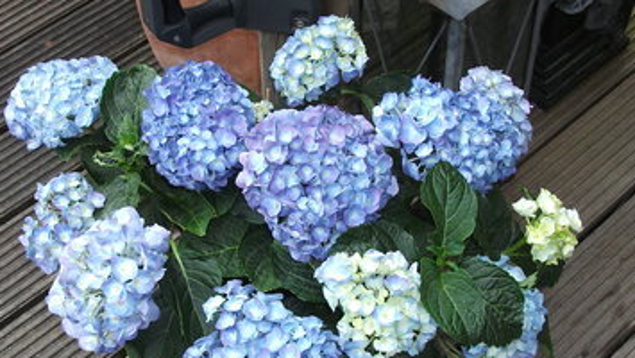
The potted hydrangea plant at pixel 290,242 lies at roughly 4.7ft from the camera.
